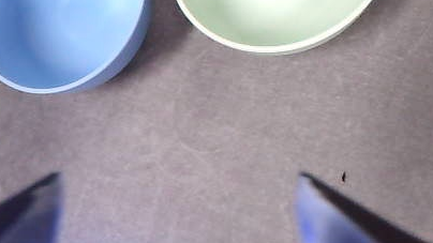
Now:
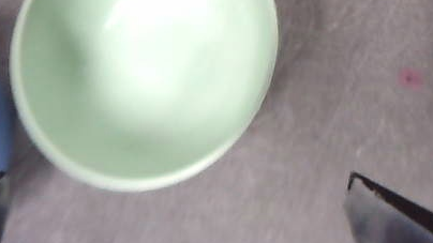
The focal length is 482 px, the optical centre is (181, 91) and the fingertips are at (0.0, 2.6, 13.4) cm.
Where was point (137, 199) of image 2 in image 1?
[241, 85]
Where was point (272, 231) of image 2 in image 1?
[352, 121]
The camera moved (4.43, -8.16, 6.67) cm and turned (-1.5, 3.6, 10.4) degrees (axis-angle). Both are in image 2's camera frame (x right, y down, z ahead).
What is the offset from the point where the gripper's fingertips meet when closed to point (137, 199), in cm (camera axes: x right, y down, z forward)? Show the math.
In image 1: (241, 85)
Lens distortion: small
Without the rotation = (241, 85) rotated by (1.5, -3.6, -10.4) degrees = (207, 65)
Disparity in y = 65 - 199 = -134 px
Pixels from centre = 65 - 91 = -26 px
Depth = (focal length * move down - pixels from centre * move ahead) / disparity = (482 * (-8.16) - (-26) * 6.67) / (-134) = (-3933.12 - (-173.42)) / (-134) = -3759.7 / (-134) = 28.1 cm
Right of the camera = (x - centre x) * depth / focal length = (137 - 181) * 28.1 / 482 = -2.6 cm
Down from the camera = (y - centre y) * depth / focal length = (199 - 91) * 28.1 / 482 = 6.3 cm
Offset = (right, down, depth) - fingertips = (-2.6, 6.3, 28.1) - (0.0, 2.6, 13.4) = (-2.6, 3.7, 14.7) cm
Between the fingers? no
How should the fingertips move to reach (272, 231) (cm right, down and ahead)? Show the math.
In image 1: (352, 121)
Lens distortion: small
Without the rotation = (352, 121) rotated by (1.5, -3.6, -10.4) degrees = (320, 80)
Disparity in y = 80 - 231 = -151 px
Pixels from centre = 80 - 91 = -11 px
Depth = (focal length * move down - pixels from centre * move ahead) / disparity = (482 * (-8.16) - (-11) * 6.67) / (-151) = (-3933.12 - (-73.37)) / (-151) = -3859.75 / (-151) = 25.6 cm
Right of the camera = (x - centre x) * depth / focal length = (272 - 181) * 25.6 / 482 = 4.8 cm
Down from the camera = (y - centre y) * depth / focal length = (231 - 91) * 25.6 / 482 = 7.4 cm
Offset = (right, down, depth) - fingertips = (4.8, 7.4, 25.6) - (0.0, 2.6, 13.4) = (4.8, 4.8, 12.2) cm
Between the fingers? no
